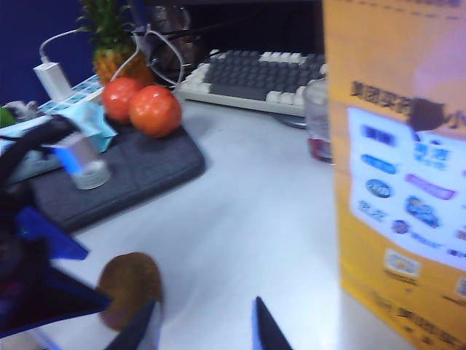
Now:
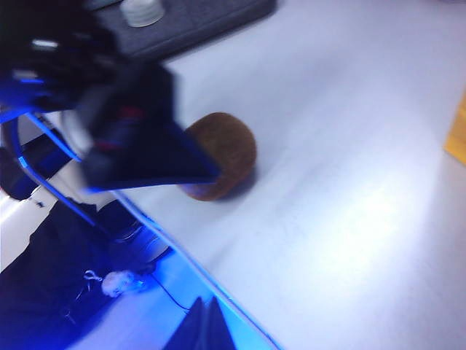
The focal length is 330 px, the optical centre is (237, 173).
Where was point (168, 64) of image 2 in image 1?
[114, 219]
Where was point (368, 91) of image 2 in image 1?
[279, 238]
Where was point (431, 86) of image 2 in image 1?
[325, 232]
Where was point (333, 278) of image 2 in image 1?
out of view
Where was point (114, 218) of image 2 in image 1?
out of view
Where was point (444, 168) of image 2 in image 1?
[342, 302]
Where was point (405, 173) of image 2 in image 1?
[315, 310]
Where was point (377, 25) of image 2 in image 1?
[282, 183]
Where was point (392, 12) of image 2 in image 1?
[291, 172]
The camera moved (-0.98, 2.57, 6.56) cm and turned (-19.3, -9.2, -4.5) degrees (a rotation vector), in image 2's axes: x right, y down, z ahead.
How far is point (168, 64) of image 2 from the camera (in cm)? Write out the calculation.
In image 1: (114, 219)
Lens distortion: small
With the camera's turn undone = (114, 219) rotated by (19.3, 9.2, 4.5) degrees = (172, 99)
Parallax in y = 99 - 64 = 35 px
Pixels from centre = 99 - 173 = -74 px
Depth = (focal length * move down - pixels from centre * move ahead) / parallax = (330 * 2.57 - (-74) * 6.56) / 35 = (848.1 - (-485.44)) / 35 = 1333.54 / 35 = 38.1 cm
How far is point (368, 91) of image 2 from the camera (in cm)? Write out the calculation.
In image 1: (279, 238)
Lens distortion: small
With the camera's turn undone = (279, 238) rotated by (19.3, 9.2, 4.5) degrees = (333, 131)
Parallax in y = 131 - 91 = 40 px
Pixels from centre = 131 - 173 = -42 px
Depth = (focal length * move down - pixels from centre * move ahead) / parallax = (330 * 2.57 - (-42) * 6.56) / 40 = (848.1 - (-275.52)) / 40 = 1123.62 / 40 = 28.1 cm
